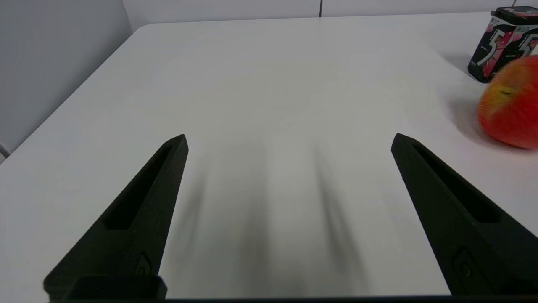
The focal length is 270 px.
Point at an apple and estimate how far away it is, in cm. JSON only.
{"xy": [510, 102], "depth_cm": 23.9}
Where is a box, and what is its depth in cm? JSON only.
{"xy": [502, 44], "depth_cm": 32.8}
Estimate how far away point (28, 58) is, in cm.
32.8
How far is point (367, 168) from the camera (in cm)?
24.8
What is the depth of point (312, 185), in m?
0.238
